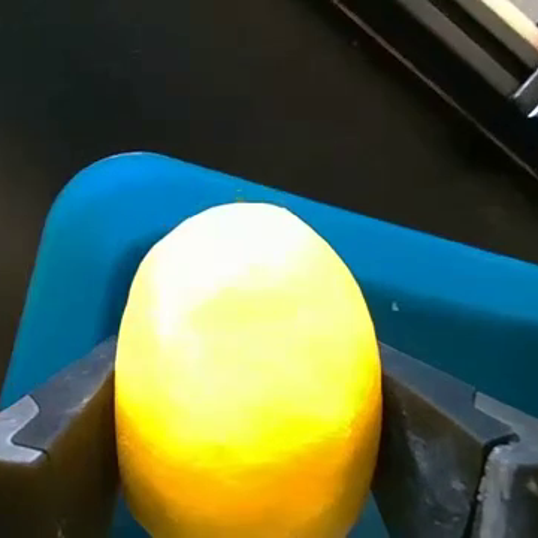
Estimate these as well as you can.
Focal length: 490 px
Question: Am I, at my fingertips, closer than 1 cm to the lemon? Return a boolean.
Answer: false

